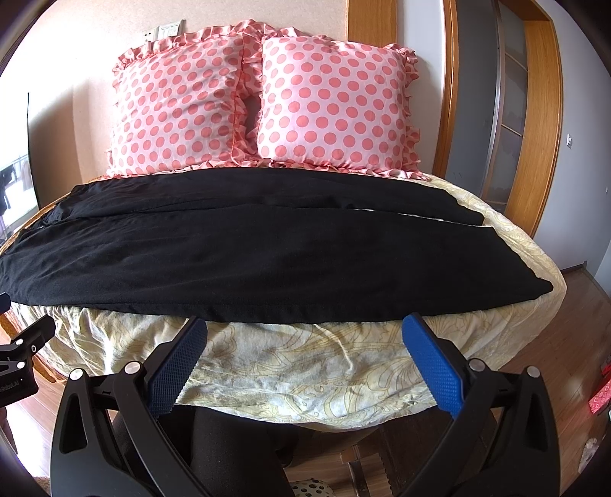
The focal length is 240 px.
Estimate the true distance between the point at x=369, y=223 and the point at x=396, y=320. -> 0.145 metres
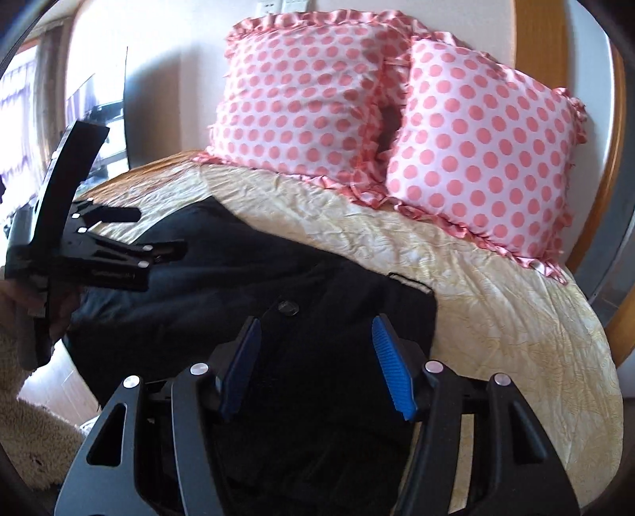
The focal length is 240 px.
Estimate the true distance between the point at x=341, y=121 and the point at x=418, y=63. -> 0.208 metres
